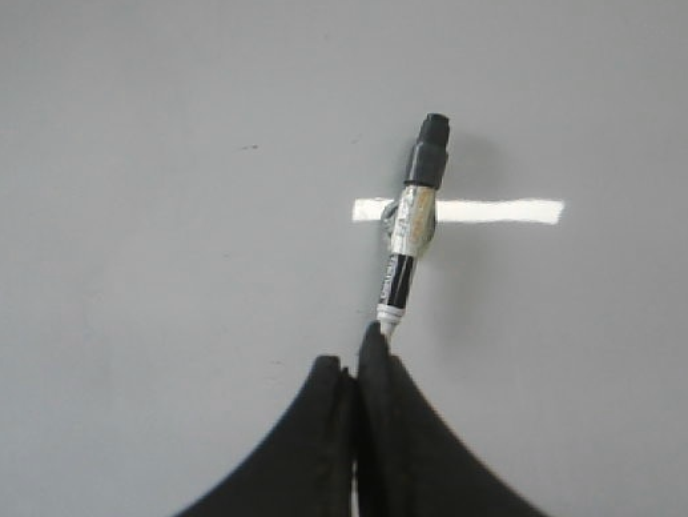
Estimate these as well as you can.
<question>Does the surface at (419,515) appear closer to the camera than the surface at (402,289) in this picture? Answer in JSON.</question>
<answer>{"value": true}</answer>
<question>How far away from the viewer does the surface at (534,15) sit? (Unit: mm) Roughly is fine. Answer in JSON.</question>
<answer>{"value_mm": 373}</answer>
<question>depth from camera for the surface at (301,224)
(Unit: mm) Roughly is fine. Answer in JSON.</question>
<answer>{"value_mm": 366}</answer>
